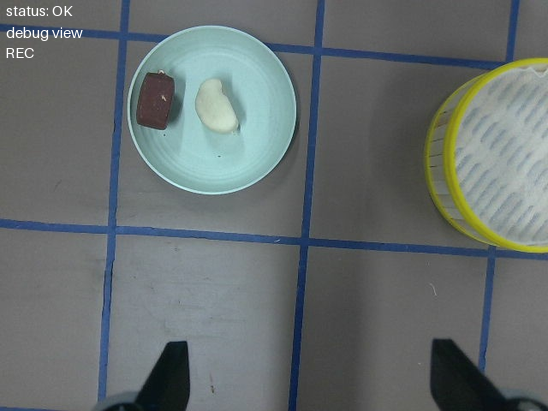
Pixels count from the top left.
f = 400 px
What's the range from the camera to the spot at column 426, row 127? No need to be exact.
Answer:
0.50 m
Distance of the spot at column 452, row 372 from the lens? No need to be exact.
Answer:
0.13 m
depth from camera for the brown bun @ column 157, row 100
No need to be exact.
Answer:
0.45 m
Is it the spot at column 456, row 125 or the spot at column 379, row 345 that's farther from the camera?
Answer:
the spot at column 379, row 345
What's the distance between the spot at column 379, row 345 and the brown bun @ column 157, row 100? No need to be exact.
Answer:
0.40 m
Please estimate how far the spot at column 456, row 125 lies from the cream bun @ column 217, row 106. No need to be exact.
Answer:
0.27 m
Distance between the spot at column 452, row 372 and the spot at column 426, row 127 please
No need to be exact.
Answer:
0.43 m
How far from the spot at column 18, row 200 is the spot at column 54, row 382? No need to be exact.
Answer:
0.23 m
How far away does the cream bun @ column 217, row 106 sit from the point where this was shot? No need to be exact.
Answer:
0.45 m
